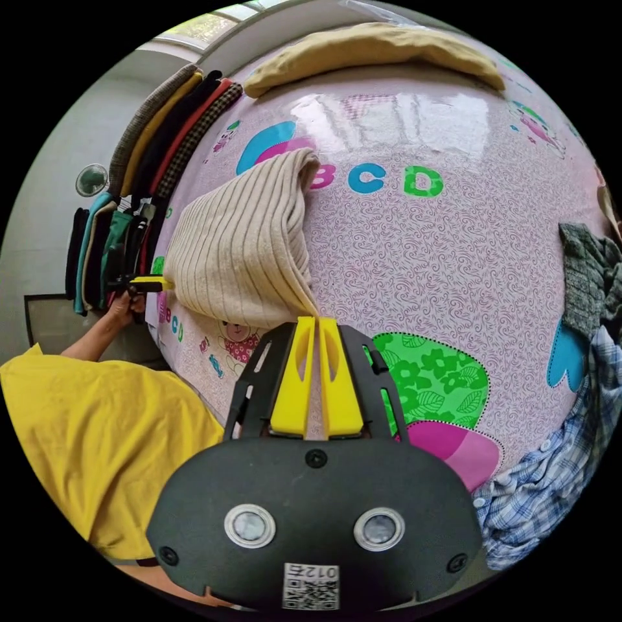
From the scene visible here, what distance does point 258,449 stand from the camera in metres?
0.045

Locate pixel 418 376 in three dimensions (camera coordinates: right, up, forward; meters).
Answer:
(0.114, -0.063, 0.167)

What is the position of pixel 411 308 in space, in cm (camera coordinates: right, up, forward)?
(10.4, 0.9, 17.1)

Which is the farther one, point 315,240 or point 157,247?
point 157,247

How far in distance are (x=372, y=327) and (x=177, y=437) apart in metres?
0.361

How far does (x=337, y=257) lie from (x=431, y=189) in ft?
0.466

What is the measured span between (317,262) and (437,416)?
23.2 centimetres

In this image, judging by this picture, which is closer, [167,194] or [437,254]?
[437,254]

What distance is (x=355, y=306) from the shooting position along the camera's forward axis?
20.1 centimetres

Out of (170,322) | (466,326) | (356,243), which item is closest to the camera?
(466,326)

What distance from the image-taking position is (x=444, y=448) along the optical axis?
14.2cm

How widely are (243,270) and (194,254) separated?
0.456ft

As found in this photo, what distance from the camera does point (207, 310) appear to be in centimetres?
24.6

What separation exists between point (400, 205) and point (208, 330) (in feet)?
1.282

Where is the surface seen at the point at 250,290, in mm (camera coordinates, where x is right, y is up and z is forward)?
(-70, 31, 203)

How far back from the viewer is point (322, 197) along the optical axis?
21.7cm

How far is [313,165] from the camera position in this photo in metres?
0.179

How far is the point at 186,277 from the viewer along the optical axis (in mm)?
259

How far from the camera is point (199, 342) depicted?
36.7 cm

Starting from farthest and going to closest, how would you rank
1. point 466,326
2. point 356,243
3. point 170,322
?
point 170,322
point 356,243
point 466,326

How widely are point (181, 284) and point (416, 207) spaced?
0.371 meters

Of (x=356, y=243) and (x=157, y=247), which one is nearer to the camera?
(x=356, y=243)

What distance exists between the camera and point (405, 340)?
0.571 ft
